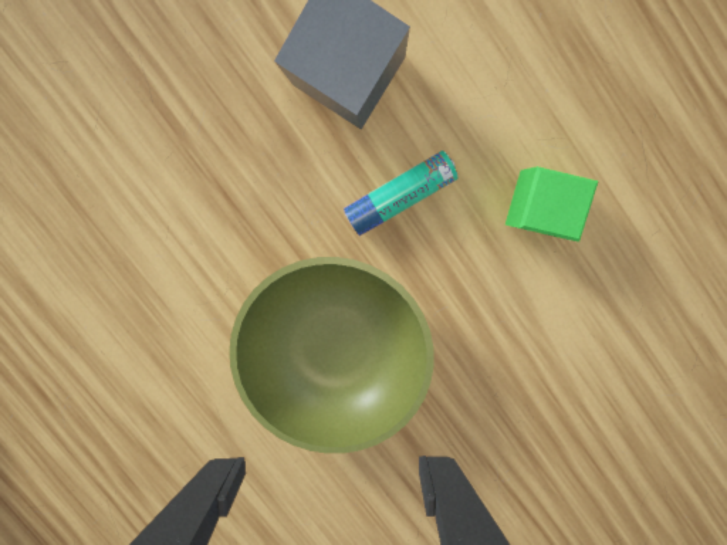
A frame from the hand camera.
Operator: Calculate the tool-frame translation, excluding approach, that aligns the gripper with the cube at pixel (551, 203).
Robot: The gripper is lined up with the cube at pixel (551, 203) once it moves 8.2cm to the right and 6.3cm up.
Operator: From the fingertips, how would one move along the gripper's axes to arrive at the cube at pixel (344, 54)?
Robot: The three-part move needed to put the fingertips on the cube at pixel (344, 54) is 0.0cm to the right, 11.6cm up and 7.2cm forward.
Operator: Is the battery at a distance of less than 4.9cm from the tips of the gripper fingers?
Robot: no
